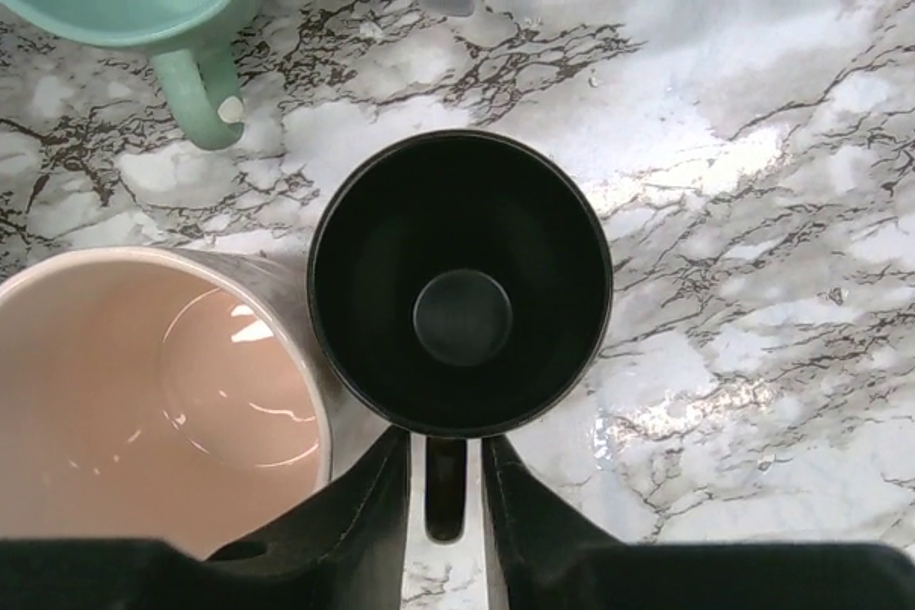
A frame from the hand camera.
Horizontally in the image, the dark mug @ (459, 280) is, relative to the green mug @ (186, 34), to the right.
the on-screen vertical direction for getting the dark mug @ (459, 280) to the green mug @ (186, 34) is up
